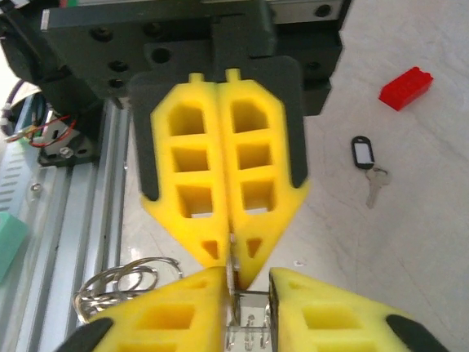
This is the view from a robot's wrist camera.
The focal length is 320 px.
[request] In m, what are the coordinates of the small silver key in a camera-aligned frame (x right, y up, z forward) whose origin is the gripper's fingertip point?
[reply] 0.143, 0.021, 0.248
